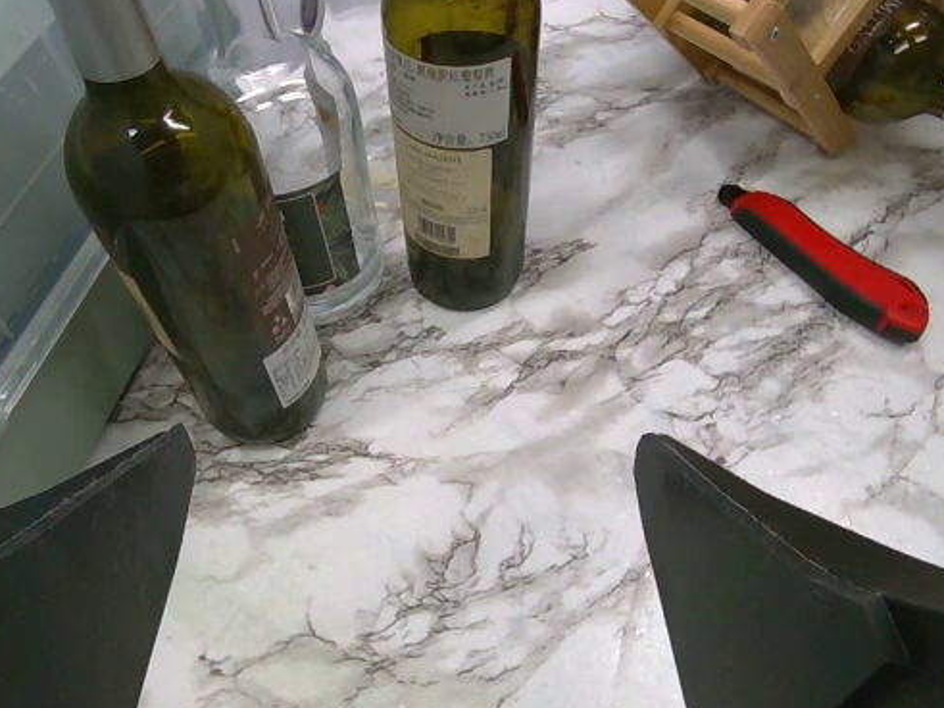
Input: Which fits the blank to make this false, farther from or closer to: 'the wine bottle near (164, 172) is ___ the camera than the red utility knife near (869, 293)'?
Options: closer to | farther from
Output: farther from
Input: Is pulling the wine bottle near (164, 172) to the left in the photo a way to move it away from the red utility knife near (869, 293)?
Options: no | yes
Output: yes
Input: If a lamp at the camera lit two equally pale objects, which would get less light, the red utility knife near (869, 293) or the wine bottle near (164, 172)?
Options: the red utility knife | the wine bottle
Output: the red utility knife
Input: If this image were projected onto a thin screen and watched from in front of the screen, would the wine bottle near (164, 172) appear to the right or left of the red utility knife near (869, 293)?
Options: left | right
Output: left
